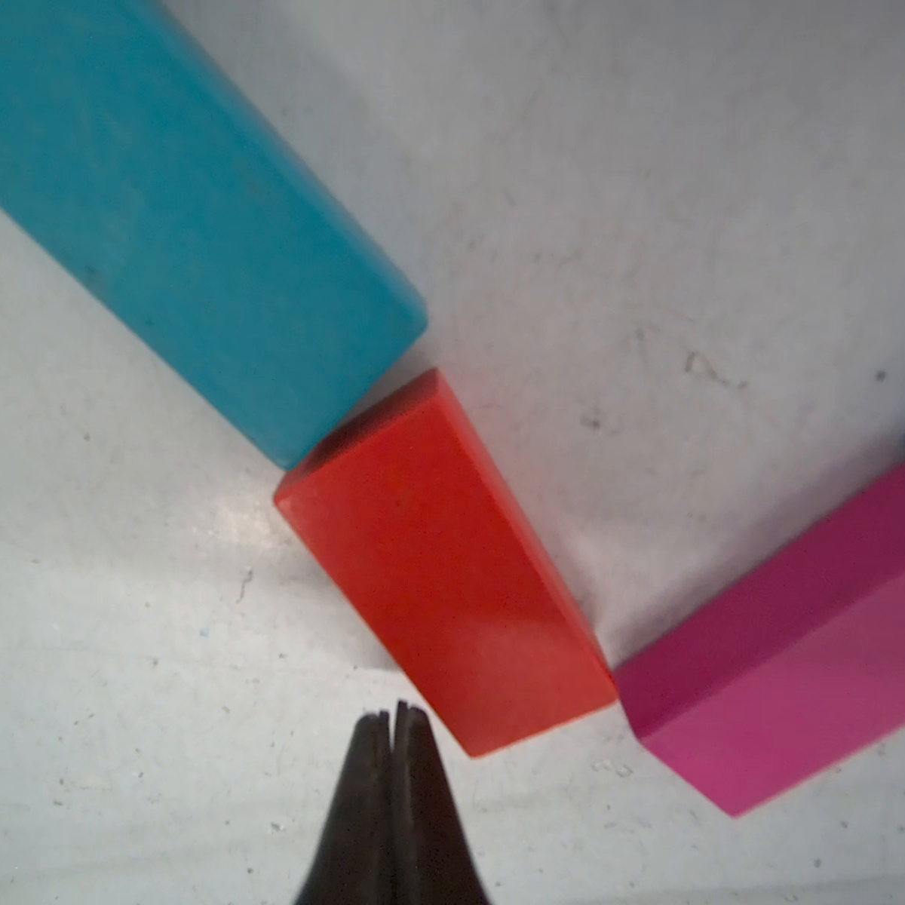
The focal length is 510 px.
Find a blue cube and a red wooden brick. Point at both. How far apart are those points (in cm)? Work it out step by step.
Blue cube: at (85, 111), depth ≈ 5.8 cm
Red wooden brick: at (397, 501), depth ≈ 7.1 cm
Gap across the image ≈ 5.6 cm
Depth gap = 7.1 − 5.8 = 1.3 cm
Straight-line distance = √(gap across the image² + depth gap²) = √(5.6² + 1.3²) = 5.7 cm
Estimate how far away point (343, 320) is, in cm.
6.4
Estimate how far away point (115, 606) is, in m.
0.103
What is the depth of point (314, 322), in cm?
6.4
